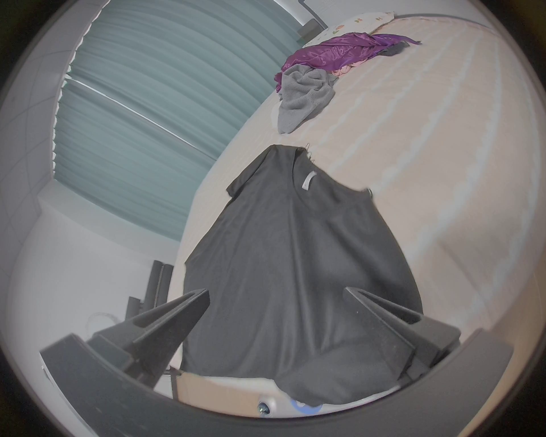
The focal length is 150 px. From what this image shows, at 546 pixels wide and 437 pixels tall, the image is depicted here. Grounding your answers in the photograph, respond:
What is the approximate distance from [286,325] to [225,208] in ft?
1.257

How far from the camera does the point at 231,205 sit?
0.429 meters

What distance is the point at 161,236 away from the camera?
210.3 centimetres

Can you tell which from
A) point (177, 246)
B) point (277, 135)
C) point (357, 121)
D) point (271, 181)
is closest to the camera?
point (357, 121)

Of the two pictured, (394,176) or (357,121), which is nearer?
(394,176)

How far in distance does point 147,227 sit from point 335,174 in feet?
9.065

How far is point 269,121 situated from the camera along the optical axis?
55.6cm

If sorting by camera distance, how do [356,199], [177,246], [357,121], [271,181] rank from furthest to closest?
[177,246]
[271,181]
[357,121]
[356,199]

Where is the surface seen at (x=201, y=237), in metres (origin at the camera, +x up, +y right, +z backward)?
(-0.076, -0.295, -0.566)

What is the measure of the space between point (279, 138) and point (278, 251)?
0.329m

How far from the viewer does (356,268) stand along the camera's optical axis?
0.126 metres

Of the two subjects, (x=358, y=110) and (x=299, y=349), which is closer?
(x=299, y=349)

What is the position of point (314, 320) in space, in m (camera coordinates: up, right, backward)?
(-0.106, 0.044, -0.133)

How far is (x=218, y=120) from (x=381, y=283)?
1.689m

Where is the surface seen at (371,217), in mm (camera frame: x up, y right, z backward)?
(1, 102, -134)

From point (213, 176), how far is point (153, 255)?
1.916 metres

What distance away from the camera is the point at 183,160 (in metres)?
1.457

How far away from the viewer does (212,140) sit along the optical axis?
1387mm

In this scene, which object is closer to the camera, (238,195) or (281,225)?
(281,225)

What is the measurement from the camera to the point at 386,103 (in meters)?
0.166

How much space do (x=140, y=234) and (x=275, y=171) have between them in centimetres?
262.0

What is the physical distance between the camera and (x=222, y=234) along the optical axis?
395 millimetres

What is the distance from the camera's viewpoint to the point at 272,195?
0.958ft
